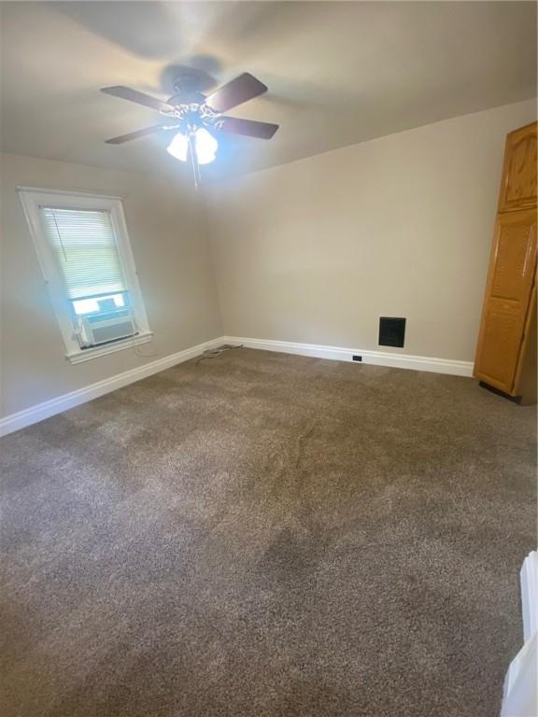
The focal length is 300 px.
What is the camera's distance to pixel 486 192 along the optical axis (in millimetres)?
2523

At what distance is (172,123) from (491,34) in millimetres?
1759

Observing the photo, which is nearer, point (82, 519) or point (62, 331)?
point (82, 519)

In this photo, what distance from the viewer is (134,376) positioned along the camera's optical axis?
3652 millimetres

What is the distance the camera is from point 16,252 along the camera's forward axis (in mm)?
2662

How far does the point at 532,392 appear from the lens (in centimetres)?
237

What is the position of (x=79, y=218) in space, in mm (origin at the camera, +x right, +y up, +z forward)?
(-1930, 1425, 3068)

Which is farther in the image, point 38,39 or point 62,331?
point 62,331

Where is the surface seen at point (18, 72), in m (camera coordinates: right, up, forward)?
(-1.29, 1.47, 1.55)

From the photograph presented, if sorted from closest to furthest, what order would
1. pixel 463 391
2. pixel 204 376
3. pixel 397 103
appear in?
pixel 397 103 < pixel 463 391 < pixel 204 376

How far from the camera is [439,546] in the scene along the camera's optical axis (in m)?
1.41

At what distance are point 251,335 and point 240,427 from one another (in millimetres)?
2167

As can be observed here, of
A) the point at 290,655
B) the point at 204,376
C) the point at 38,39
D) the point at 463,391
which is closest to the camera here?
the point at 290,655

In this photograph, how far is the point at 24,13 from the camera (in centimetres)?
122

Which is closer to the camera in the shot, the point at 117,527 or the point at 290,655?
the point at 290,655

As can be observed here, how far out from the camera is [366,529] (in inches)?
59.9

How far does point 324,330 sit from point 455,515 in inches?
98.7

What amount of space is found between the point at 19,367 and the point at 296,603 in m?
3.01

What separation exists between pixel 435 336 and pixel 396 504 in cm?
202

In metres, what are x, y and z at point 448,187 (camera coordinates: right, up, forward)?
(1.58, 1.51, 2.65)

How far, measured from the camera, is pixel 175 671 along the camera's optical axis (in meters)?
1.06

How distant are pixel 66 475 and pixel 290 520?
164 centimetres

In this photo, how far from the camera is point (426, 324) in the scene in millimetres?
3090
